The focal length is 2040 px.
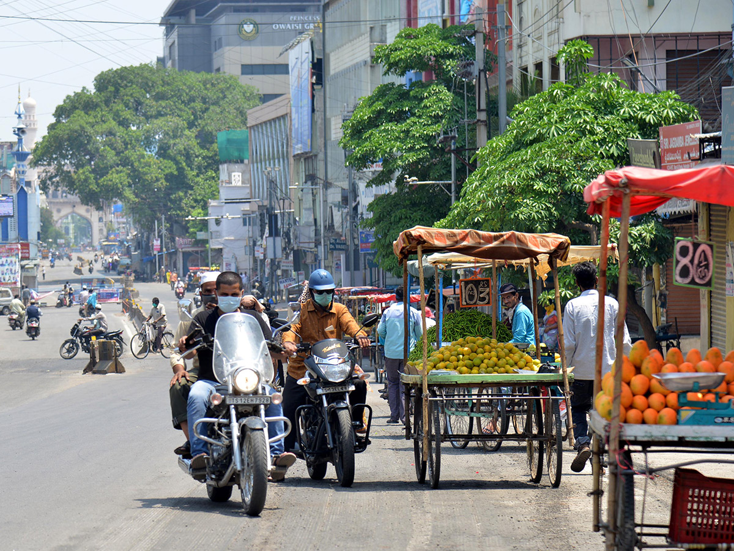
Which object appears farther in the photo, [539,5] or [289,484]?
[539,5]

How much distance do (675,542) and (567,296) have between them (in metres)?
23.6

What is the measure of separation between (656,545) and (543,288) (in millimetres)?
27324

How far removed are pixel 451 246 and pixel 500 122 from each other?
3153 centimetres

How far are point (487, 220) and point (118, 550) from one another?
24219 mm

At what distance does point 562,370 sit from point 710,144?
13.3m

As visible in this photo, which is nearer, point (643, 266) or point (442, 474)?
point (442, 474)

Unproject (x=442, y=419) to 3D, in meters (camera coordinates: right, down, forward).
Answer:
(0.74, 1.40, 19.92)

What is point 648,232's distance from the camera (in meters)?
32.9

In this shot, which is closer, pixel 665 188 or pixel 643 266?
pixel 665 188

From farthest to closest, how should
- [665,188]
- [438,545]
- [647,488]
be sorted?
[647,488] → [438,545] → [665,188]

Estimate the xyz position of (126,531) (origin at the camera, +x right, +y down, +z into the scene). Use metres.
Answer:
(-1.48, 1.57, 12.50)

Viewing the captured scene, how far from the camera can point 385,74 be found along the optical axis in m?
59.5

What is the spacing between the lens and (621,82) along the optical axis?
120 feet

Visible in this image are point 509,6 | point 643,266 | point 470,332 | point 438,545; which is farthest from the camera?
point 509,6

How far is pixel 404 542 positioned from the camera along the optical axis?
39.0 feet

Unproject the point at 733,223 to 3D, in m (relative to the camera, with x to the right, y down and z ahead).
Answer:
(5.04, -0.72, 28.00)

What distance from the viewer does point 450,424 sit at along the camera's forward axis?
20469mm

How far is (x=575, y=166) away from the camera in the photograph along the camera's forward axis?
33.7m

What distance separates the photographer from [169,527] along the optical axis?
12.7 meters

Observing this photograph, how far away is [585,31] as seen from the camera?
47187 millimetres

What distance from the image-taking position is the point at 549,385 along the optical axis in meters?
15.7

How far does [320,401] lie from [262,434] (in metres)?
2.85
